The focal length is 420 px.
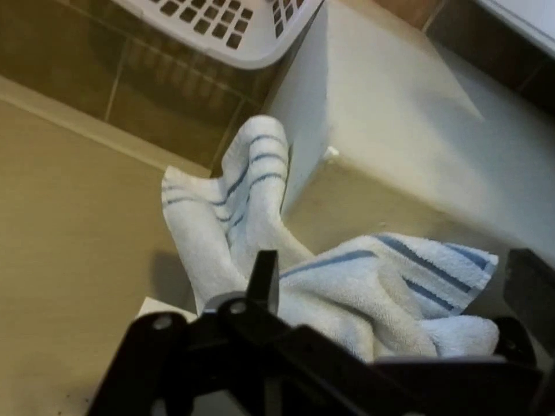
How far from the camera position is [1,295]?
0.796 meters

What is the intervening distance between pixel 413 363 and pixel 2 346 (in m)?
0.825

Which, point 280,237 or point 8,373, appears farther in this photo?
point 8,373

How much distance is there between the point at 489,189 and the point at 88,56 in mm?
1051

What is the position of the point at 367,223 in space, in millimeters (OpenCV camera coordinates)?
(72, 13, 334)

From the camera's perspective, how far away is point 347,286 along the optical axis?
0.299 meters

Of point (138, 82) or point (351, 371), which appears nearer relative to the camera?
point (351, 371)

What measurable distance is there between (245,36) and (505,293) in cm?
83.3

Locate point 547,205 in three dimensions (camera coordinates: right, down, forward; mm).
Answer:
(285, -3, 426)

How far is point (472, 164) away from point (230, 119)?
843 mm

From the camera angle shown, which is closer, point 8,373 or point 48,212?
point 8,373

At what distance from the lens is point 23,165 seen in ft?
3.378

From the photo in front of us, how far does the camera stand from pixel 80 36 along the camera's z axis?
3.548ft

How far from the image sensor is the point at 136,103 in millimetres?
1172

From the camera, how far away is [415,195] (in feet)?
1.045

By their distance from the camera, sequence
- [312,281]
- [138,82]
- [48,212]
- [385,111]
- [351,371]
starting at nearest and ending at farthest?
[351,371] → [312,281] → [385,111] → [48,212] → [138,82]

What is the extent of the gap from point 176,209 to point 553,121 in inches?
33.17

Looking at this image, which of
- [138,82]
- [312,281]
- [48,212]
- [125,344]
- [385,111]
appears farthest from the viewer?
[138,82]

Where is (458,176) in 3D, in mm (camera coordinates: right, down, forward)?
(165, -29, 375)

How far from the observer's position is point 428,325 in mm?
314

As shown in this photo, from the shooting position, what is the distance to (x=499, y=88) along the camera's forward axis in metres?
0.882

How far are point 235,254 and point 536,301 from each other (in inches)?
10.92

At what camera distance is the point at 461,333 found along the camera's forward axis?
0.309 metres
